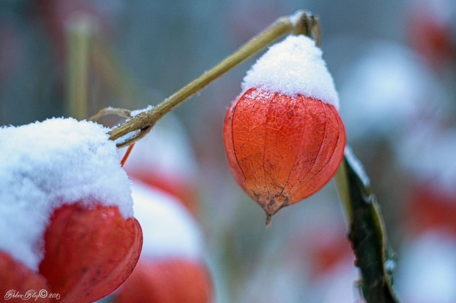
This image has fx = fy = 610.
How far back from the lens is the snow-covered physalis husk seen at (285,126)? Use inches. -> Maybe 8.6 in.
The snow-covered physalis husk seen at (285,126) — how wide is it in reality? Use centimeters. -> I'd estimate 4.5 cm.
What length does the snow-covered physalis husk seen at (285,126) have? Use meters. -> It measures roughly 0.071 m.
